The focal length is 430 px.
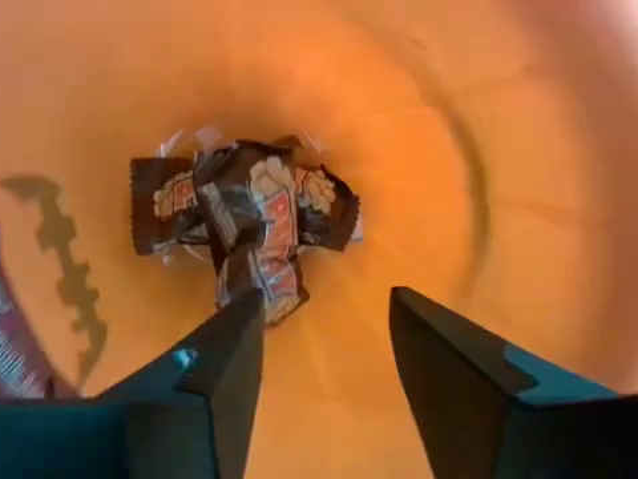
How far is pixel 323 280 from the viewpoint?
0.645ft

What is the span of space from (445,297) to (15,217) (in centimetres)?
13.2

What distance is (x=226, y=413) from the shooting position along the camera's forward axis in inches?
2.65

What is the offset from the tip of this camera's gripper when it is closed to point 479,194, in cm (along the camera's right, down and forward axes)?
(4.0, -3.1, 1.6)

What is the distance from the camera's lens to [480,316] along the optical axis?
12.6 cm

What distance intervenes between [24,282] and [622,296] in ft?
0.50

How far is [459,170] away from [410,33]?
0.05 metres

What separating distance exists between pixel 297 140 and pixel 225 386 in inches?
5.26

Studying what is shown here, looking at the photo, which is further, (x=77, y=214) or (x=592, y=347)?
(x=77, y=214)

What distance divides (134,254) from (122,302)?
24 mm

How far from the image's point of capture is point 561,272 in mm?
102

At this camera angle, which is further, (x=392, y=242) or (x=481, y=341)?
(x=392, y=242)

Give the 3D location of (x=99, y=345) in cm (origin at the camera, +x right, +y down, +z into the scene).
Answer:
(-7.4, 3.6, 14.3)

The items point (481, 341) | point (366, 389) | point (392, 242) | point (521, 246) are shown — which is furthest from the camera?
point (392, 242)

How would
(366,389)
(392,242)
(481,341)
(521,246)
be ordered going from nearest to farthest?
(481,341), (521,246), (366,389), (392,242)

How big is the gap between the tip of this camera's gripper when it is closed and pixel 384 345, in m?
0.06

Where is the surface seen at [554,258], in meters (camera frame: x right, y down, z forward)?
(0.055, 0.004, 0.103)

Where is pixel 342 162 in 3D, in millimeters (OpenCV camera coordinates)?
(10, -32, 183)

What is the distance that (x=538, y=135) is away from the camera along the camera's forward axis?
9.7cm

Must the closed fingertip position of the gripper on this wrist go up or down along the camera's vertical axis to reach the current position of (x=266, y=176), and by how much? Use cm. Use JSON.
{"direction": "up", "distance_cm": 4.0}

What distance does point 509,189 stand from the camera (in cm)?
11.3

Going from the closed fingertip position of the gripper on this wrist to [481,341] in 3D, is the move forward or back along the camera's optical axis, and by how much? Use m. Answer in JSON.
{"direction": "back", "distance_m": 0.032}

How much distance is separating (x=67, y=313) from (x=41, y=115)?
0.203ft

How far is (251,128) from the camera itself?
0.18m

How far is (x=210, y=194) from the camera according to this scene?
14.6 cm

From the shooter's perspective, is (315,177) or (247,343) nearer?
(247,343)

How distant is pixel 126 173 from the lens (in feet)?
0.56
